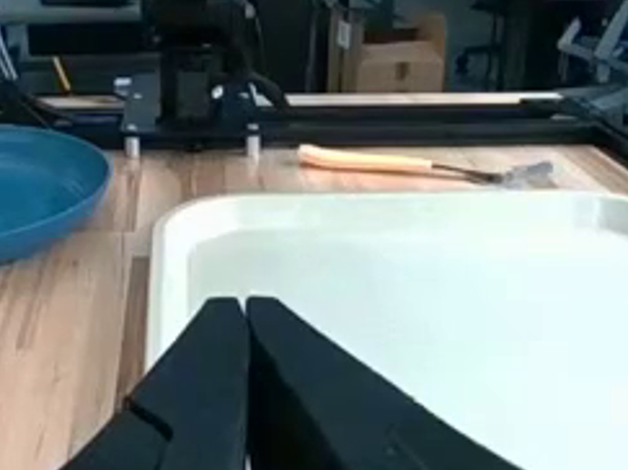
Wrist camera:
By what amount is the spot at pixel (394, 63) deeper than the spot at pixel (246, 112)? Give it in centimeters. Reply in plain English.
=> Along the optical axis, the spot at pixel (394, 63) lies beyond the spot at pixel (246, 112) by 270.1 centimeters.
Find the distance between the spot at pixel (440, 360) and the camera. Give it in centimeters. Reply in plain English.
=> The picture puts the spot at pixel (440, 360) at a depth of 45.5 centimeters.
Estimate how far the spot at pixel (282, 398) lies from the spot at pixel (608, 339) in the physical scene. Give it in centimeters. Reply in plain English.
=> The distance of the spot at pixel (608, 339) from the spot at pixel (282, 398) is about 43.9 centimeters.
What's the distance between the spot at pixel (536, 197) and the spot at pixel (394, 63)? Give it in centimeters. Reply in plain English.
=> The vector from the spot at pixel (536, 197) to the spot at pixel (394, 63) has a length of 293.7 centimeters.
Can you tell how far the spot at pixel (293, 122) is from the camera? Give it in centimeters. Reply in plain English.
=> Looking through the camera, the spot at pixel (293, 122) is about 80.1 centimeters away.
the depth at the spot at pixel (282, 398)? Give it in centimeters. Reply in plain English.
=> Seen from the camera, the spot at pixel (282, 398) lies at a depth of 8.1 centimeters.
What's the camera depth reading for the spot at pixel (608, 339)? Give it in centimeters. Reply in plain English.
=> The distance from the camera to the spot at pixel (608, 339) is 48.9 centimeters.
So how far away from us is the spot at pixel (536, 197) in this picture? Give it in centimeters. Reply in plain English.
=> The spot at pixel (536, 197) is at a depth of 62.1 centimeters.
